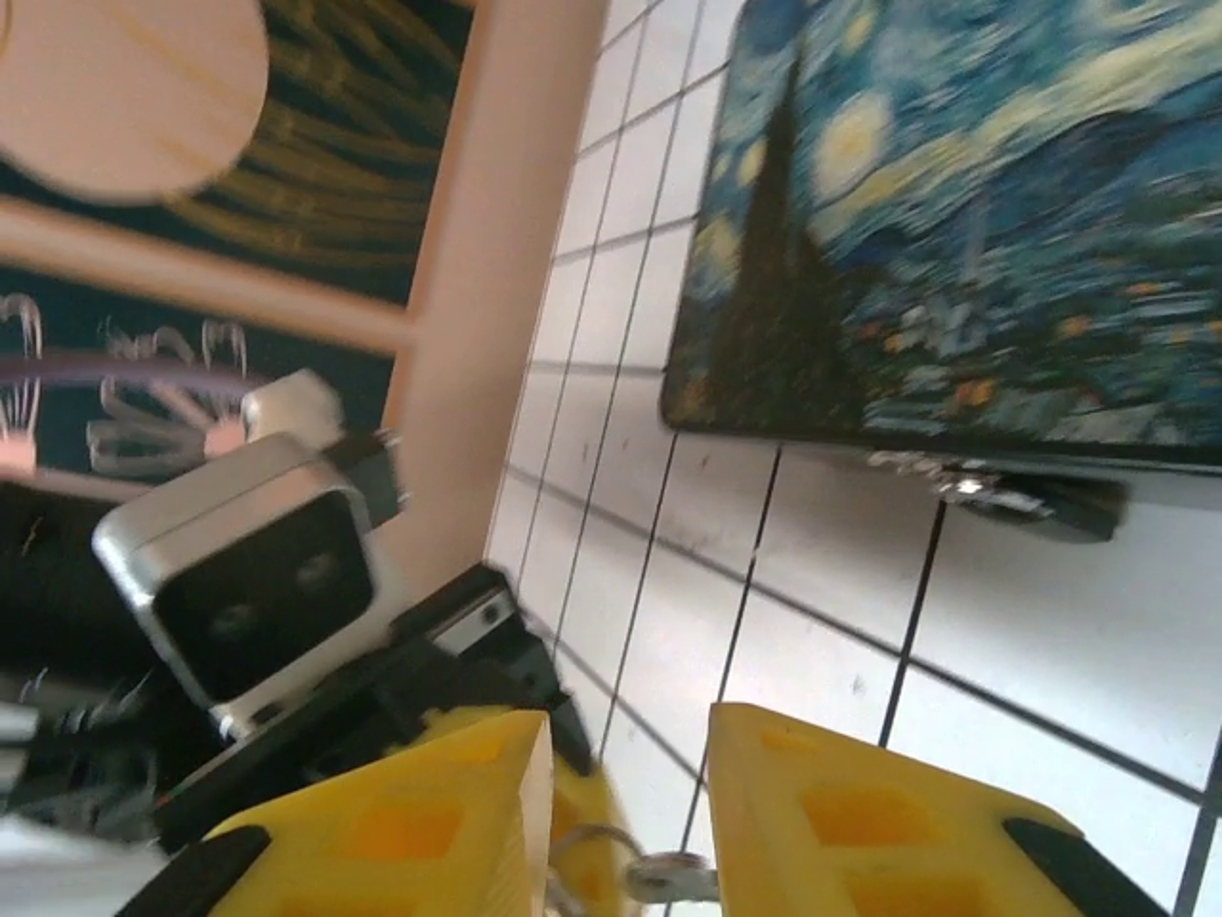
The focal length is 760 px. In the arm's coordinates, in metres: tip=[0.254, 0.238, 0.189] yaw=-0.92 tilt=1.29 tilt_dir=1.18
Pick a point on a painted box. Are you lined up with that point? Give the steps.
Painted box: pixel (991, 230)
Going straight down, the gripper lands: right of the picture
Gap right in the picture ≈ 0.021 m, after correcting for the viewing angle (in raw pixels, the point is left of the landing spot)
Gap up in the picture ≈ 0.115 m
Picture right, in the arm's axes = (cos(yaw), sin(yaw)) = (cos(-0.92), sin(-0.92)) = (0.606, -0.796)
Picture up, in the arm's axes = (-sin(yaw), cos(yaw)) = (0.796, 0.606)
Move = gap right * picture right + gap up * picture up = 0.021 * (0.606, -0.796) + 0.115 * (0.796, 0.606) = (0.104, 0.053) m
New position = tip + move = (0.254, 0.238) + (0.104, 0.053) = (0.358, 0.291) m
Distance to move = sqrt(0.104^2 + 0.053^2) = 0.117 m
Lined up (within 0.02 m)? 0.117 >= 0.02, so no
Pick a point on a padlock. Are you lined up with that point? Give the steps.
Padlock: pixel (1014, 501)
Going straight down, the gripper lands: right of the picture
Gap right in the picture ≈ -0.019 m
Gap up in the picture ≈ 0.074 m
Picture right, in the arm's axes = (cos(yaw), sin(yaw)) = (cos(-0.92), sin(-0.92)) = (0.606, -0.796)
Picture up, in the arm's axes = (-sin(yaw), cos(yaw)) = (0.796, 0.606)
Move = gap right * picture right + gap up * picture up = -0.019 * (0.606, -0.796) + 0.074 * (0.796, 0.606) = (0.047, 0.060) m
New position = tip + move = (0.254, 0.238) + (0.047, 0.060) = (0.301, 0.298) m
Distance to move = sqrt(0.047^2 + 0.060^2) = 0.076 m
Lined up (within 0.02 m)? 0.076 >= 0.02, so no
